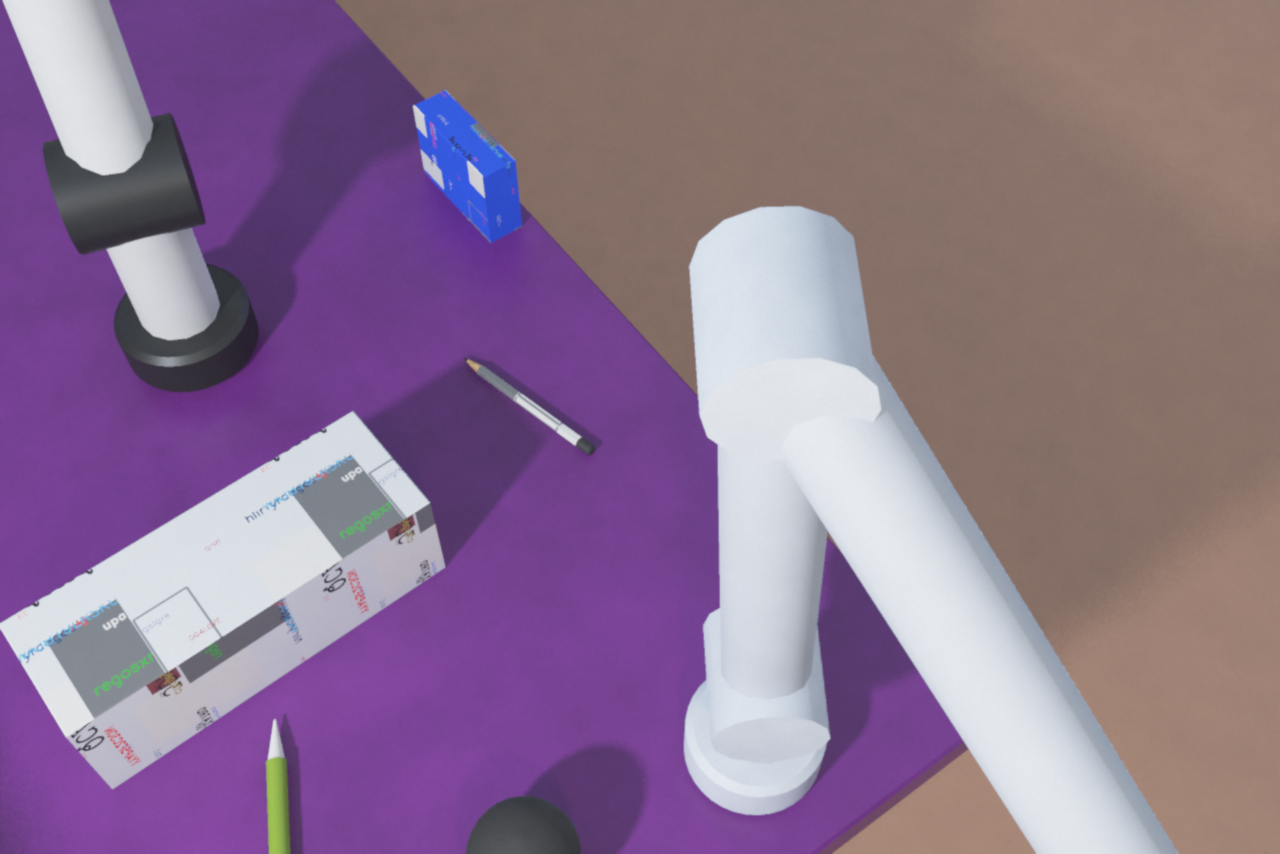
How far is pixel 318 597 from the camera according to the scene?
738 millimetres

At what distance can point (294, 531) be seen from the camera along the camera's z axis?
2.415 feet

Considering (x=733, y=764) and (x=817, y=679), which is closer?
(x=817, y=679)

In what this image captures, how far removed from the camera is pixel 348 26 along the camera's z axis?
3.525ft

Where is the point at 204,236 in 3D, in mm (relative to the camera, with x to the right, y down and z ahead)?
(-298, -130, 952)

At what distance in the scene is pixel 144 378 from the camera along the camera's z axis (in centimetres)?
87.2

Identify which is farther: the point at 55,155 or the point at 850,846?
the point at 850,846

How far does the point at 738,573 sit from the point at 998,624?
12.1 centimetres

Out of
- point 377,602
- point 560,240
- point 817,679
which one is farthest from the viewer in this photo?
point 560,240

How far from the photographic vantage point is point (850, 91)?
226.6 cm

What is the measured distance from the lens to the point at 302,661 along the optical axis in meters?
0.772

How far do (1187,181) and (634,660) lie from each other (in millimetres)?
1698

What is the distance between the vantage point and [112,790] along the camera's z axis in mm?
732

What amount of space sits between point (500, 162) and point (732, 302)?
50.8 cm

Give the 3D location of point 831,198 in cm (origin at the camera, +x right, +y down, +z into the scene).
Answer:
(29.3, -35.0, 213.2)

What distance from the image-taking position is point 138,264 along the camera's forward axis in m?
0.799

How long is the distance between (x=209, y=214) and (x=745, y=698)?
546 millimetres
